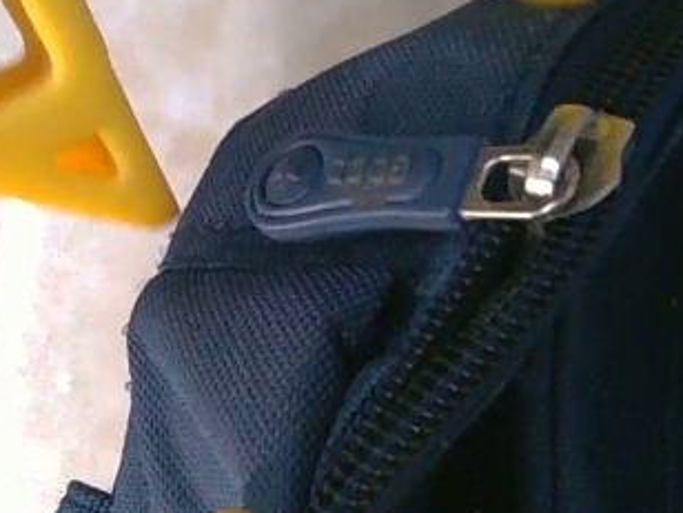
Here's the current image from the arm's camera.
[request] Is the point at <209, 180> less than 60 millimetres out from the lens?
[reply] No.
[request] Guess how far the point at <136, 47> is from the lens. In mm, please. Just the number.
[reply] 220
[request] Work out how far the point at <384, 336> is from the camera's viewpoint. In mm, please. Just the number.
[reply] 90
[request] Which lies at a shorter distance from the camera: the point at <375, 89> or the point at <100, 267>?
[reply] point at <375, 89>
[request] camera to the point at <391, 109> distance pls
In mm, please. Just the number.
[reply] 103
